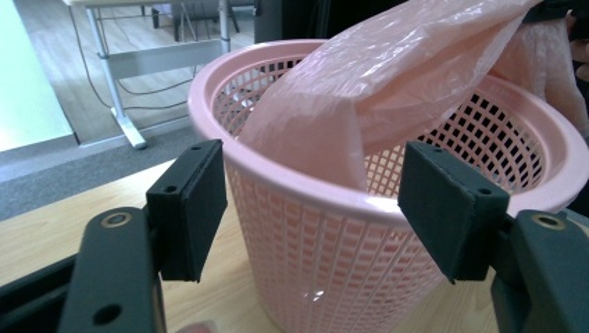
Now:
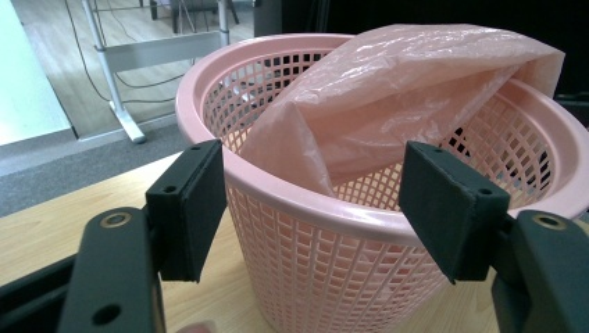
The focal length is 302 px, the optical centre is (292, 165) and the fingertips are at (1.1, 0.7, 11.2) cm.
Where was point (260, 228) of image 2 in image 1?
[267, 220]
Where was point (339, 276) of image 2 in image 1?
[343, 267]
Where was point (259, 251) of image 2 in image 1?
[265, 245]
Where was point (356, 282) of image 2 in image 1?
[358, 272]
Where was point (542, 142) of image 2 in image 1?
[534, 140]
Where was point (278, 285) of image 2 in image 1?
[283, 278]
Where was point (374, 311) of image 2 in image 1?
[375, 303]
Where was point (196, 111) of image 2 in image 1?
[208, 111]
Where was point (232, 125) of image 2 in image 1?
[233, 132]
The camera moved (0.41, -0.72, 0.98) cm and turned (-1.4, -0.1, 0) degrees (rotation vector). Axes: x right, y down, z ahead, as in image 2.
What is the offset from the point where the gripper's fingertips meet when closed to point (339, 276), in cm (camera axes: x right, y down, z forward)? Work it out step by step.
Match in image 1: (343, 267)
Lens distortion: small
Without the rotation = (343, 267) rotated by (1.4, 0.1, 0) degrees = (343, 259)
Shift in y = 259 − 276 = -17 px
Pixels from centre = 259 − 165 = 94 px
Depth = (focal length × move down − pixels from centre × move ahead) / shift = (302 × (-0.72) − 94 × 0.98) / (-17) = (-217.44 − 92.12) / (-17) = -309.56 / (-17) = 18.2 cm
Right of the camera = (x − centre x) × depth / focal length = (339 − 292) × 18.2 / 302 = 2.8 cm
Down from the camera = (y − centre y) × depth / focal length = (276 − 165) × 18.2 / 302 = 6.7 cm
Offset = (right, down, depth) − fingertips = (2.8, 6.7, 18.2) − (1.1, 0.7, 11.2) = (1.7, 6.0, 7.0) cm
Between the fingers? no
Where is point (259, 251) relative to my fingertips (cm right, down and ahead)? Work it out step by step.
Match in image 1: (265, 245)
Lens distortion: small
Without the rotation = (265, 245) rotated by (1.4, 0.1, 0) degrees = (266, 237)
Shift in y = 237 − 251 = -14 px
Pixels from centre = 237 − 165 = 72 px
Depth = (focal length × move down − pixels from centre × move ahead) / shift = (302 × (-0.72) − 72 × 0.98) / (-14) = (-217.44 − 70.56) / (-14) = -288 / (-14) = 20.6 cm
Right of the camera = (x − centre x) × depth / focal length = (259 − 292) × 20.6 / 302 = -2.3 cm
Down from the camera = (y − centre y) × depth / focal length = (251 − 165) × 20.6 / 302 = 5.9 cm
Offset = (right, down, depth) − fingertips = (-2.3, 5.9, 20.6) − (1.1, 0.7, 11.2) = (-3.4, 5.2, 9.4) cm
Between the fingers? no
